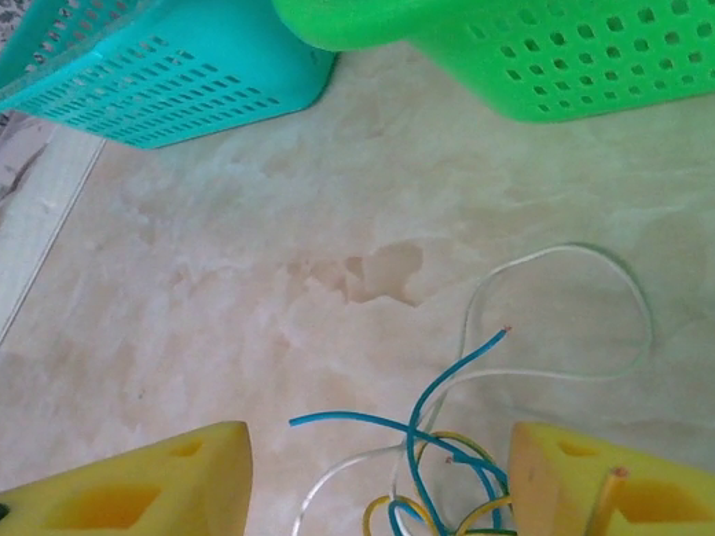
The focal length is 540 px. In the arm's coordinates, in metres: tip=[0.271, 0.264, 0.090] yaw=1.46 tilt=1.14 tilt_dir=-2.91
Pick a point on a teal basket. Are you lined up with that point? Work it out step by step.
Teal basket: pixel (140, 68)
Where the gripper would land, going straight down: (551, 500)
Offset right in the picture ≈ -0.141 m
Offset up in the picture ≈ 0.198 m
Picture right, in the arm's axes = (cos(yaw), sin(yaw)) = (cos(1.46), sin(1.46)) = (0.111, 0.994)
Picture up, in the arm's axes = (-sin(yaw), cos(yaw)) = (-0.994, 0.111)
Move = offset right * picture right + offset up * picture up = -0.141 * (0.111, 0.994) + 0.198 * (-0.994, 0.111) = (-0.212, -0.118) m
Goal = tip + move = (0.271, 0.264) + (-0.212, -0.118) = (0.059, 0.146) m
Length of the move = sqrt((-0.212)^2 + (-0.118)^2) = 0.243 m
Lined up (within 0.02 m)? 0.243 >= 0.02, so no
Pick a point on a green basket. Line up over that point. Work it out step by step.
Green basket: pixel (575, 13)
Where the gripper would land, going straight down: (551, 500)
Offset right in the picture ≈ 0.049 m
Offset up in the picture ≈ 0.099 m
Picture right, in the arm's axes = (cos(yaw), sin(yaw)) = (cos(1.46), sin(1.46)) = (0.111, 0.994)
Picture up, in the arm's axes = (-sin(yaw), cos(yaw)) = (-0.994, 0.111)
Move = offset right * picture right + offset up * picture up = 0.049 * (0.111, 0.994) + 0.099 * (-0.994, 0.111) = (-0.093, 0.060) m
Goal = tip + move = (0.271, 0.264) + (-0.093, 0.060) = (0.178, 0.324) m
Length of the move = sqrt((-0.093)^2 + 0.060^2) = 0.111 m
Lined up to begin with (within 0.02 m)? 0.111 >= 0.02, so no
